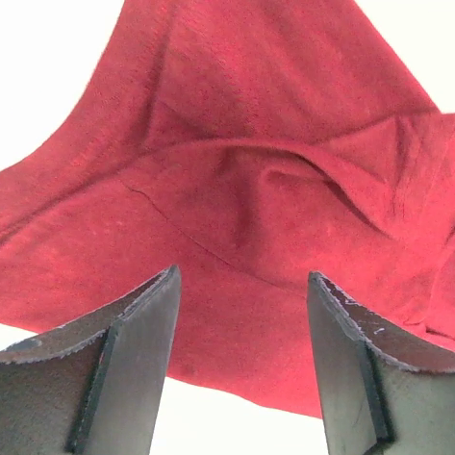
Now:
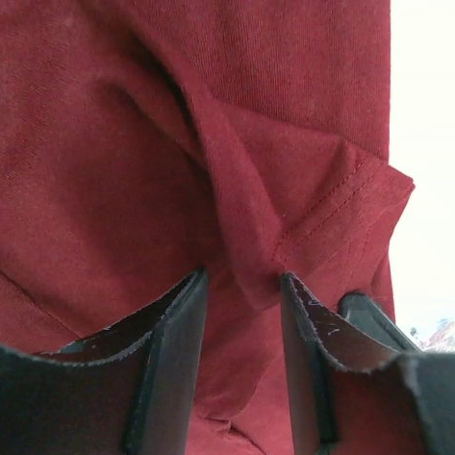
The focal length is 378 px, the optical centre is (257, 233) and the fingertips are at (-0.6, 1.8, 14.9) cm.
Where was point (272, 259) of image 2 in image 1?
[394, 206]
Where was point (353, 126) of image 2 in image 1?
[400, 105]
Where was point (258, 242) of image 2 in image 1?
[379, 201]
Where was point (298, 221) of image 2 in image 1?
[398, 177]
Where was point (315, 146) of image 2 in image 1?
[382, 131]
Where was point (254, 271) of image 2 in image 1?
[386, 218]
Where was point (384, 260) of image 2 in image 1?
out of view
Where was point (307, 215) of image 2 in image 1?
[401, 171]
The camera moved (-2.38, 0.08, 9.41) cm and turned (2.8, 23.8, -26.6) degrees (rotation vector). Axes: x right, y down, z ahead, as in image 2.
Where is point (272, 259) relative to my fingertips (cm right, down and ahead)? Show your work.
In image 1: (394, 206)
Lens distortion: small
With the camera's turn undone = (394, 206) rotated by (-2.8, -23.8, 26.6) degrees = (230, 251)
Shift in x = 230 - 272 = -42 px
Pixels from centre = 230 - 257 = -27 px
Depth = (focal length * move right - pixels from centre * move ahead) / shift = (378 * (-2.38) - (-27) * 9.41) / (-42) = (-899.64 - (-254.07)) / (-42) = -645.57 / (-42) = 15.4 cm
Right of the camera = (x - centre x) * depth / focal length = (272 - 257) * 15.4 / 378 = 0.6 cm
Down from the camera = (y - centre y) * depth / focal length = (259 - 233) * 15.4 / 378 = 1.1 cm
Offset = (right, down, depth) - fingertips = (0.6, 1.1, 15.4) - (-0.6, 1.8, 14.9) = (1.2, -0.7, 0.5) cm
Between the fingers? maybe
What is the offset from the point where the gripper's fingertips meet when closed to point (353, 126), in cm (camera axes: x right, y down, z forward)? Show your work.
In image 1: (400, 105)
Lens distortion: small
With the camera's turn undone = (400, 105) rotated by (-2.8, -23.8, 26.6) degrees = (275, 171)
Shift in x = 275 - 353 = -78 px
Pixels from centre = 275 - 257 = 18 px
Depth = (focal length * move right - pixels from centre * move ahead) / shift = (378 * (-2.38) - 18 * 9.41) / (-78) = (-899.64 - 169.38) / (-78) = -1069.02 / (-78) = 13.7 cm
Right of the camera = (x - centre x) * depth / focal length = (353 - 257) * 13.7 / 378 = 3.5 cm
Down from the camera = (y - centre y) * depth / focal length = (126 - 233) * 13.7 / 378 = -3.9 cm
Offset = (right, down, depth) - fingertips = (3.5, -3.9, 13.7) - (-0.6, 1.8, 14.9) = (4.1, -5.7, -1.2) cm
Between the fingers? no
